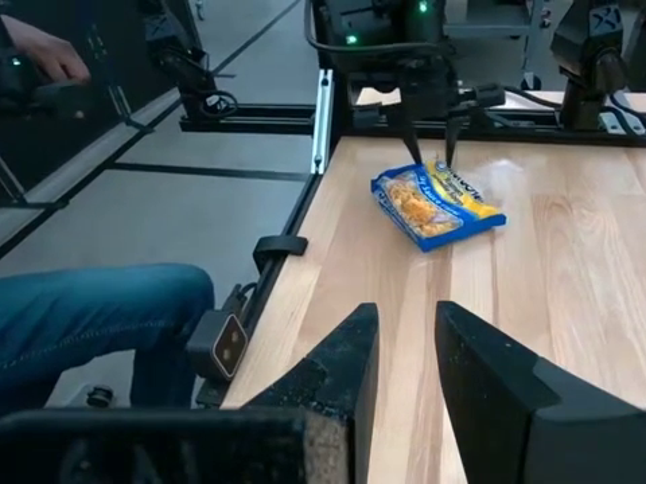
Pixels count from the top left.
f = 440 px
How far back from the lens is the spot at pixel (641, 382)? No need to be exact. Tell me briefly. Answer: In camera coordinates, the spot at pixel (641, 382) has a depth of 331 millimetres.
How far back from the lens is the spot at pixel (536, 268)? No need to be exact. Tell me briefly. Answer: In camera coordinates, the spot at pixel (536, 268) has a depth of 437 millimetres.
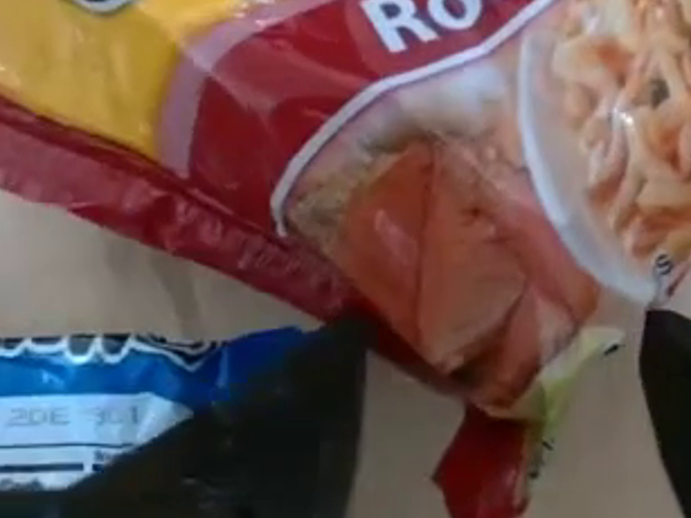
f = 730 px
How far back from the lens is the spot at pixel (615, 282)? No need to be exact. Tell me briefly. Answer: In camera coordinates, the spot at pixel (615, 282) has a depth of 87 millimetres.
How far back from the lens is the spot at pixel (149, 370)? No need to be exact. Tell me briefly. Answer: In camera coordinates, the spot at pixel (149, 370) has a depth of 110 millimetres.
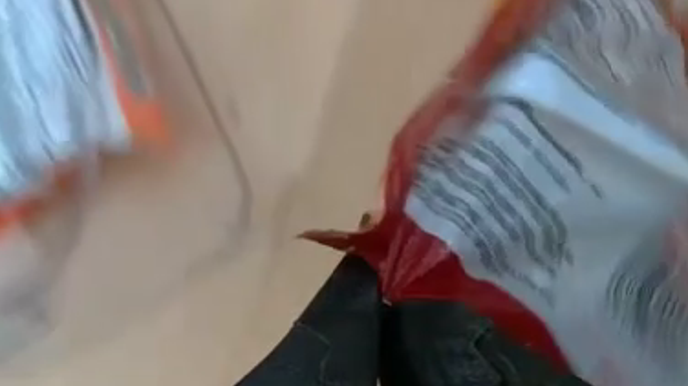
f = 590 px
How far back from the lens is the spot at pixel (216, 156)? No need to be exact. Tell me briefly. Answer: In camera coordinates, the spot at pixel (216, 156) has a depth of 244 millimetres.
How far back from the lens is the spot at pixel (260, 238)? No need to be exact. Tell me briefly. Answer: In camera coordinates, the spot at pixel (260, 238) has a depth of 237 millimetres.
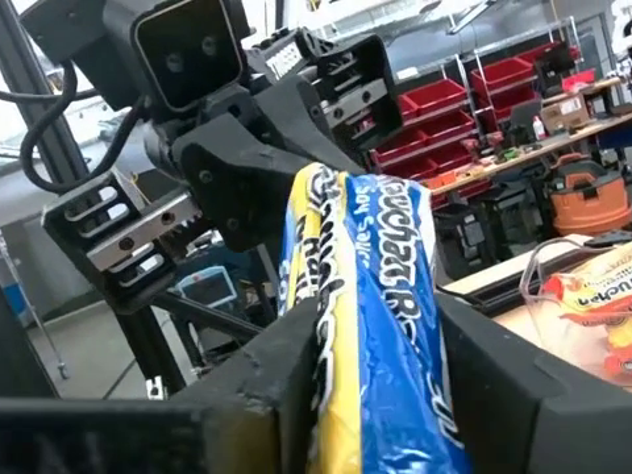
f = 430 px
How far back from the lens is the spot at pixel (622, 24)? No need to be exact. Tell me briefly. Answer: In camera coordinates, the spot at pixel (622, 24) has a depth of 2896 millimetres.
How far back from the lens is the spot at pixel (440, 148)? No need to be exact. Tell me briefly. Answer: In camera coordinates, the spot at pixel (440, 148) has a depth of 4354 millimetres.
